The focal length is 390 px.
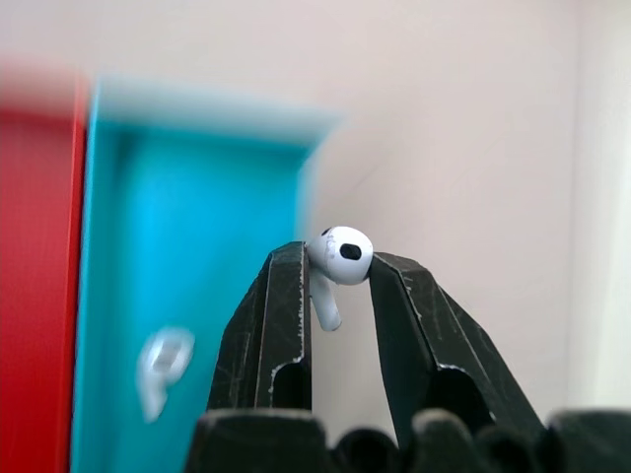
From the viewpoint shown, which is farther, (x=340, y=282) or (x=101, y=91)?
(x=101, y=91)

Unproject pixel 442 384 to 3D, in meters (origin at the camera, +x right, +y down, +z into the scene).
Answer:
(0.021, 0.024, 0.062)

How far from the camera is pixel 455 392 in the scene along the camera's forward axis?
63mm

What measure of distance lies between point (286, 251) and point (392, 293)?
26 mm

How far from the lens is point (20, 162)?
0.132 meters

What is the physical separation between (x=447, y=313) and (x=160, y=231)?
11.4 cm

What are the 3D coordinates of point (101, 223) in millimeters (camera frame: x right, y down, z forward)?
(-72, -4, 132)

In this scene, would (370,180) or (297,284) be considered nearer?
(297,284)

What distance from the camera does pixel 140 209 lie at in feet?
0.475

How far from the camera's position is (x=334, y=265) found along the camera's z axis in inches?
3.77

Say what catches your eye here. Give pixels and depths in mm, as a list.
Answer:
- earbuds (340, 256): 95 mm

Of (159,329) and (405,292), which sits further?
(159,329)

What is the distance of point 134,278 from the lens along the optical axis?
145 mm

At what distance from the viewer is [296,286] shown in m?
0.075

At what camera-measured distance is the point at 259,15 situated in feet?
0.539

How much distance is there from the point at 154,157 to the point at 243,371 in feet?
0.367

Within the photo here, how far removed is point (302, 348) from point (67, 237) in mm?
116

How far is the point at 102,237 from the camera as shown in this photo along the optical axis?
0.441 ft
